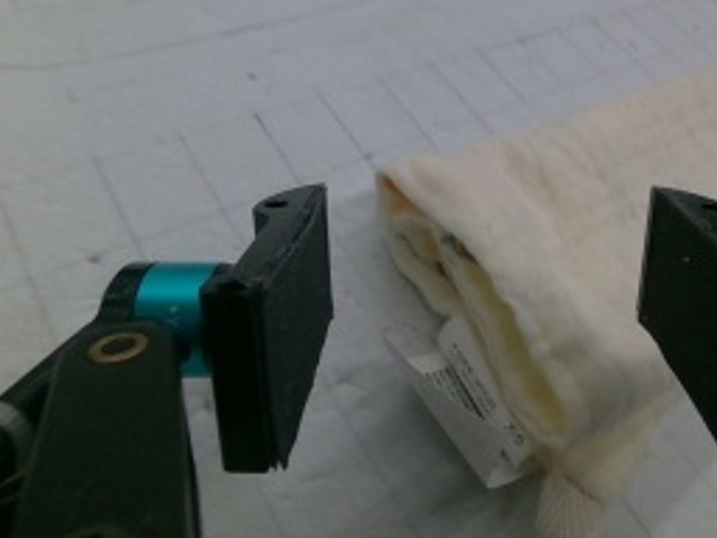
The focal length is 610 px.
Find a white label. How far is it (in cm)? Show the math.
Position in the image: (466, 404)
Edge pixels: (437, 351), (513, 481)
Size in the image = sqrt((513 - 437)^2 + (481 - 351)^2) = 151 px
Actual size ≈ 2.8 cm
Depth = focal length * actual size / size in the image = 610 * 2.8 / 151 = 11.3 cm
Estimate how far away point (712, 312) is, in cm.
7.9
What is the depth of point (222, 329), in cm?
6.6
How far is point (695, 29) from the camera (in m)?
0.248
